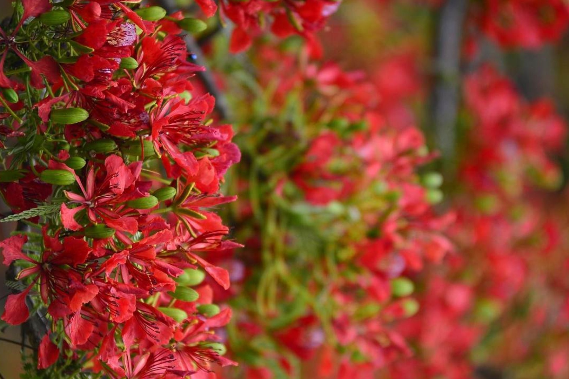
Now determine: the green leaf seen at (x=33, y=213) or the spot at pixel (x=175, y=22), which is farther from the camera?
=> the spot at pixel (x=175, y=22)
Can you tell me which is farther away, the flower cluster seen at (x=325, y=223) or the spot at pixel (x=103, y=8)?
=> the flower cluster seen at (x=325, y=223)
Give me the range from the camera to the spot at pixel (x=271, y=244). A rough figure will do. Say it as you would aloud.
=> eighty-seven centimetres
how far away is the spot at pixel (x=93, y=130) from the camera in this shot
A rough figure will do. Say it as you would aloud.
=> fifty-nine centimetres
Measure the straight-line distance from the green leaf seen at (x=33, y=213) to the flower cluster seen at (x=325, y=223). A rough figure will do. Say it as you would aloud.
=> thirty-seven centimetres
